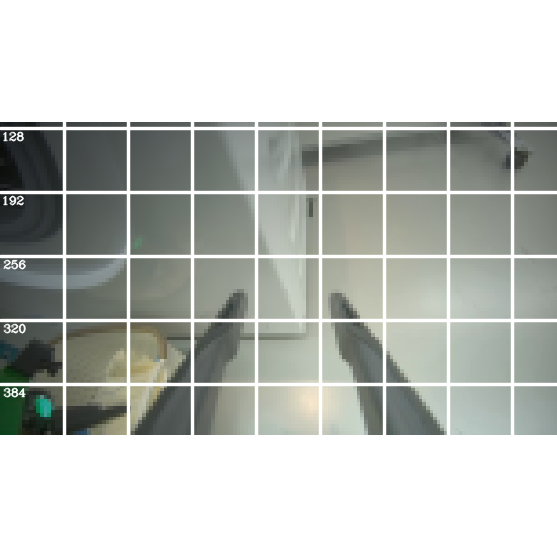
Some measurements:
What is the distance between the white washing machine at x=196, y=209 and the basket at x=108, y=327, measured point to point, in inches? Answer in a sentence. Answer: Measured in 3D, the distance from the white washing machine at x=196, y=209 to the basket at x=108, y=327 is 11.4 in.
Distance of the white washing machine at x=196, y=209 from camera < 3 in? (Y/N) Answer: N.
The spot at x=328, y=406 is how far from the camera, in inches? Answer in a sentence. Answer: The distance between the lens and the spot at x=328, y=406 is 12.6 in.
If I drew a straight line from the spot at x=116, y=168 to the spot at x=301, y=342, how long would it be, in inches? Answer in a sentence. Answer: The spot at x=301, y=342 lies at a distance from the spot at x=116, y=168 of about 13.8 in.
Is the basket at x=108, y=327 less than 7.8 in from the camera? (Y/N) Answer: N.
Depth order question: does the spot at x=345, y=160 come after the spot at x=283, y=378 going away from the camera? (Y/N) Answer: Y.
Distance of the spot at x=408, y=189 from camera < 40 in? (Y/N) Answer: Y.
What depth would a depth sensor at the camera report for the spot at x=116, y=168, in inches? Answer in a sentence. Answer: The scene depth at the spot at x=116, y=168 is 5.4 in.
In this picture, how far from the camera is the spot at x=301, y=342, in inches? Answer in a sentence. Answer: Seen from the camera, the spot at x=301, y=342 lies at a depth of 15.3 in.
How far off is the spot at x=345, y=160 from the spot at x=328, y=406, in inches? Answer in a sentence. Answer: The actual distance between the spot at x=328, y=406 and the spot at x=345, y=160 is close to 29.5 in.
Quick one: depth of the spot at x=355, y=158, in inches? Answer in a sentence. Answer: From the lens, the spot at x=355, y=158 is about 28.6 in away.
